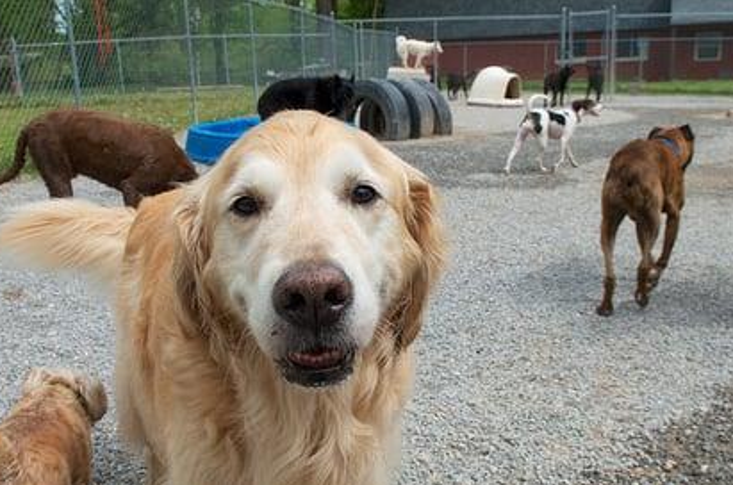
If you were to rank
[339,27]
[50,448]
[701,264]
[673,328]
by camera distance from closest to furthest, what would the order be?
1. [50,448]
2. [673,328]
3. [701,264]
4. [339,27]

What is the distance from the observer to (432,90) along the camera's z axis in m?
14.2

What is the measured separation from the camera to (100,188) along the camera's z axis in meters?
8.29

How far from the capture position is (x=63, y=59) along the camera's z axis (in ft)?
34.6

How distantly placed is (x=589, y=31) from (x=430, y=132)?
2946 cm

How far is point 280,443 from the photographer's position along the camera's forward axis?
5.95 feet

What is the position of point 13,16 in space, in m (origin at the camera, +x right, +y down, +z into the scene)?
(-4.71, -3.01, 9.56)

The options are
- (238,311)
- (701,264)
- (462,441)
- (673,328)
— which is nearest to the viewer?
(238,311)

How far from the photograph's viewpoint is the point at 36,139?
6.06 meters

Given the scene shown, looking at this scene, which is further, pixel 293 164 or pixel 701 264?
pixel 701 264

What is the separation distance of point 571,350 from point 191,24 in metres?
11.8

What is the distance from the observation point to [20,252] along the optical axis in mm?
2959

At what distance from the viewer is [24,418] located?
2338mm

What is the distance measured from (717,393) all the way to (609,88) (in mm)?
26314

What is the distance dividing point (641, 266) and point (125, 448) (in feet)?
10.9

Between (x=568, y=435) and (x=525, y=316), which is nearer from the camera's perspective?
(x=568, y=435)

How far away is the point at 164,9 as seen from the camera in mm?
13392

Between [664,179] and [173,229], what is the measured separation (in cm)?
372

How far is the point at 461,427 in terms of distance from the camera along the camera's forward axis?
322 cm

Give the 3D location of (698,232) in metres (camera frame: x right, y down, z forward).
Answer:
(2.89, -0.08, 6.69)

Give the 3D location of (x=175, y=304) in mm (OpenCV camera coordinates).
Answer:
(-509, 164, 1921)

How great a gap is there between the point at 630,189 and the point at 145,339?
10.8ft

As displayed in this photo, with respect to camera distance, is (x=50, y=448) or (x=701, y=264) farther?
(x=701, y=264)
